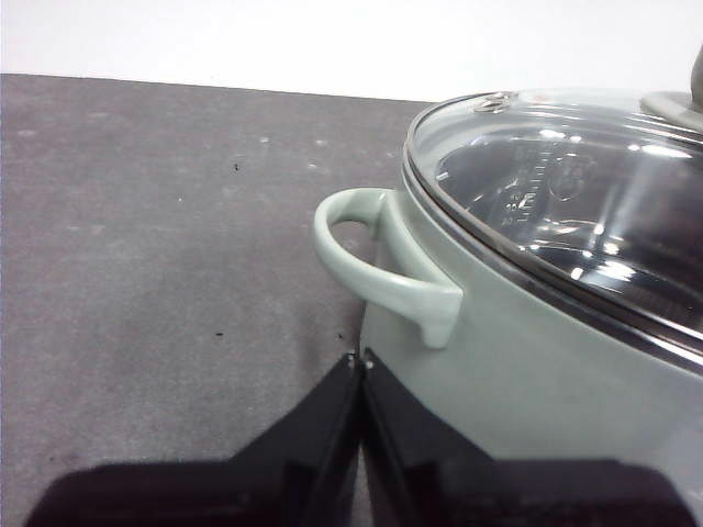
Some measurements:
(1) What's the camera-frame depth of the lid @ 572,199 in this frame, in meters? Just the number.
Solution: 0.321
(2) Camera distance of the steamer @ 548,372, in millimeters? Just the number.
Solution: 161
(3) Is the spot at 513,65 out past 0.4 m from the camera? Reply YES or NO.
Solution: YES
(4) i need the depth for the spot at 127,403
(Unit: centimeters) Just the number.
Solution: 26.1
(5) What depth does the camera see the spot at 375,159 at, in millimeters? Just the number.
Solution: 553
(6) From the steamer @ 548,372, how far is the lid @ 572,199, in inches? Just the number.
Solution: 7.6
